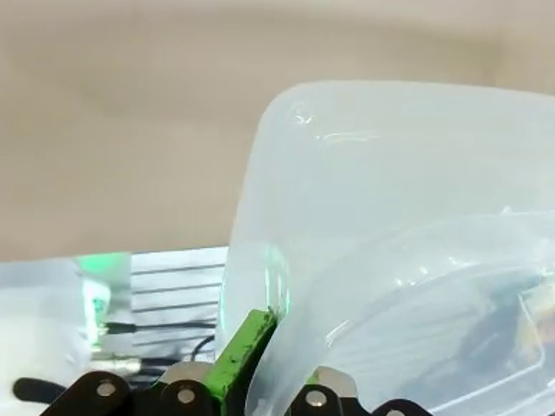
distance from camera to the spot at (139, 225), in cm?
It's about 37.1 cm away.
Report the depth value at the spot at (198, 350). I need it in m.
The spot at (198, 350) sits about 0.660 m away.
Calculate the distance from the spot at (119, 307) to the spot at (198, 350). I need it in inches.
About 5.5 in.
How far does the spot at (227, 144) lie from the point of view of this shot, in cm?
The depth is 35.8 cm.
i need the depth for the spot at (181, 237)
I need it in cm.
Roughly 38.9 cm from the viewpoint.
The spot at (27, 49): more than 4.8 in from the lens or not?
Yep.
